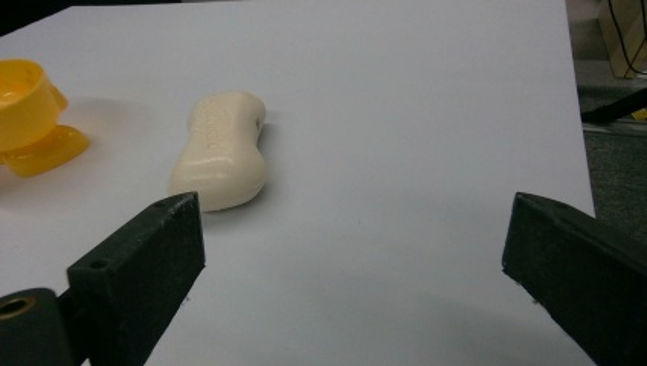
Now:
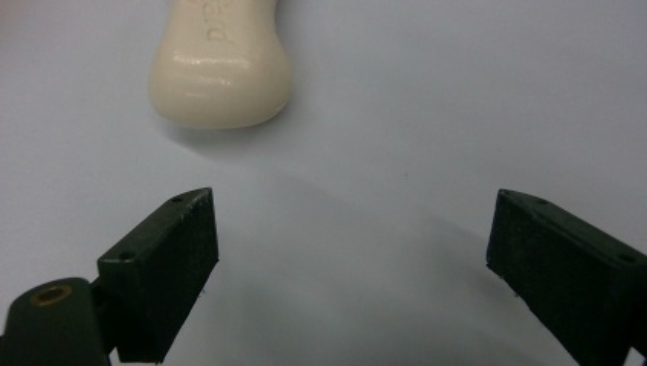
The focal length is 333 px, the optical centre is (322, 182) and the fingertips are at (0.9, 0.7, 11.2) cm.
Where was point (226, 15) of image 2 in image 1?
[221, 136]
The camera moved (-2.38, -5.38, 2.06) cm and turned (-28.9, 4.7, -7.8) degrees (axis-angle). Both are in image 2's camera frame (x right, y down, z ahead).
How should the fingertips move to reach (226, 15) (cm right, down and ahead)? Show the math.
Match in image 1: (221, 136)
Lens distortion: small
Without the rotation = (221, 136) rotated by (28.9, -4.7, 7.8) degrees = (183, -94)
Disparity in y = -94 - 15 = -109 px
Pixels from centre = -94 - 182 = -276 px
Depth = (focal length * move down - pixels from centre * move ahead) / disparity = (333 * (-5.38) - (-276) * 2.06) / (-109) = (-1791.54 - (-568.56)) / (-109) = -1222.98 / (-109) = 11.2 cm
Right of the camera = (x - centre x) * depth / focal length = (226 - 322) * 11.2 / 333 = -3.2 cm
Down from the camera = (y - centre y) * depth / focal length = (15 - 182) * 11.2 / 333 = -5.6 cm
Offset = (right, down, depth) - fingertips = (-3.2, -5.6, 11.2) - (0.9, 0.7, 11.2) = (-4.1, -6.3, 0.0) cm
If I closed now, would that point be between the fingertips? no
